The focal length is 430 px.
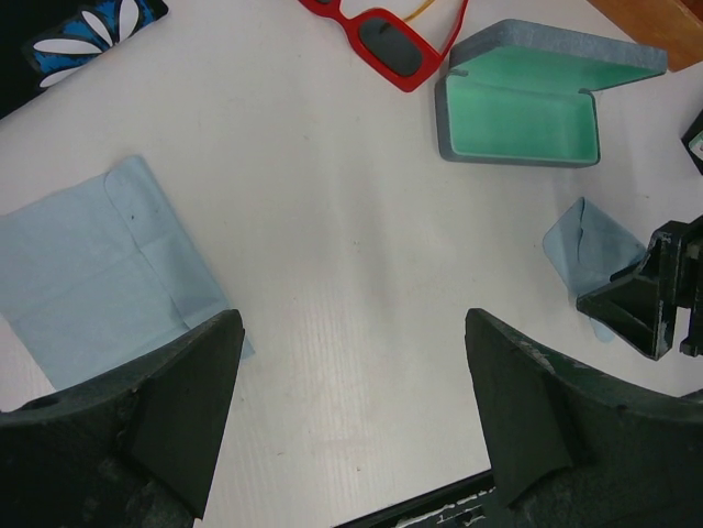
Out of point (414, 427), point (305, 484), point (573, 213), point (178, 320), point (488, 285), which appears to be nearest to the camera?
point (178, 320)

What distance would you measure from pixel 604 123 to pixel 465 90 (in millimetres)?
167

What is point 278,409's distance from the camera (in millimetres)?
279

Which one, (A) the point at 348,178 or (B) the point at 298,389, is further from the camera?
(A) the point at 348,178

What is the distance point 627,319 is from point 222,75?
0.34 m

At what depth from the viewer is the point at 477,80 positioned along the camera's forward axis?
0.34 m

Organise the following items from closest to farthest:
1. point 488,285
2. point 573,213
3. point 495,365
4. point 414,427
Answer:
1. point 495,365
2. point 414,427
3. point 488,285
4. point 573,213

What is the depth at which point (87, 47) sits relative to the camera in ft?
0.77

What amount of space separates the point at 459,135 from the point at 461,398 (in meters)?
0.21

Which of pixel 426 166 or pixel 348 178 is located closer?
pixel 348 178

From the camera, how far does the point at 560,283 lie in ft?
1.23

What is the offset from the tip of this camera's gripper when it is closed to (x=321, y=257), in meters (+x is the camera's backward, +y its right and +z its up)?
(-0.147, -0.023, 0.023)

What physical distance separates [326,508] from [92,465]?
263 millimetres

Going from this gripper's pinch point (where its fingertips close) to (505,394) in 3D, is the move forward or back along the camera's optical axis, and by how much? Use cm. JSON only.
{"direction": "back", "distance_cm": 4.2}

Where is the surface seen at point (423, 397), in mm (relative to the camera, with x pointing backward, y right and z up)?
(-320, 49, -101)

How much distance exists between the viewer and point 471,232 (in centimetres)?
34.4

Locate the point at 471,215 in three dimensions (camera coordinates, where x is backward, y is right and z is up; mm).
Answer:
(-345, 92, 39)

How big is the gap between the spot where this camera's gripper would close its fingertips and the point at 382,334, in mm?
166

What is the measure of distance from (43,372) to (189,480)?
0.611 ft

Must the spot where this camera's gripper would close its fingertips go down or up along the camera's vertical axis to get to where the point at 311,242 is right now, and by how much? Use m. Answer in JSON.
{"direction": "up", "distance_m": 0.033}

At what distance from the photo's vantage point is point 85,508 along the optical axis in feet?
0.21

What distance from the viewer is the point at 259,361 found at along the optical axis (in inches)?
10.89

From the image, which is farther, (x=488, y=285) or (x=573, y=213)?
(x=573, y=213)

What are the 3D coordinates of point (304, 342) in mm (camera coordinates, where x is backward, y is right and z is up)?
(-288, -35, -53)

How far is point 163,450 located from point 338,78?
0.28m

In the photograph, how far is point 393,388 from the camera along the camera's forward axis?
31.2 centimetres

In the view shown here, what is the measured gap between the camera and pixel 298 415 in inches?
11.18
